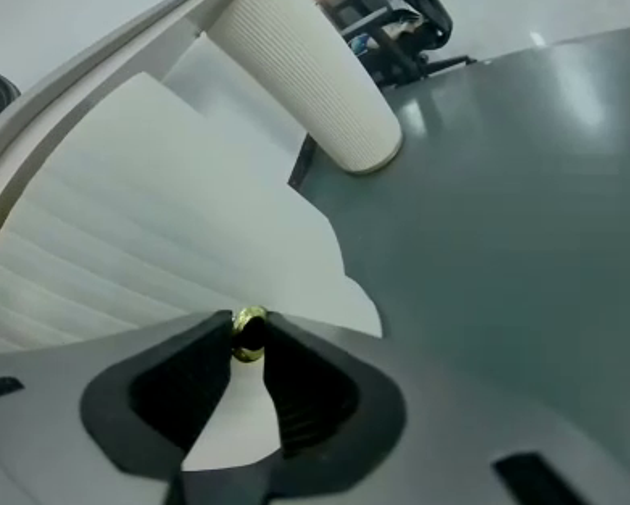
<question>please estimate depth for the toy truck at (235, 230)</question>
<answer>I can't tell, because I don't see any toy truck.</answer>
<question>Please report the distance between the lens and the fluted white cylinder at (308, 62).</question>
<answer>~52.6 cm</answer>
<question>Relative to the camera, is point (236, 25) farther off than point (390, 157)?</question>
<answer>No</answer>
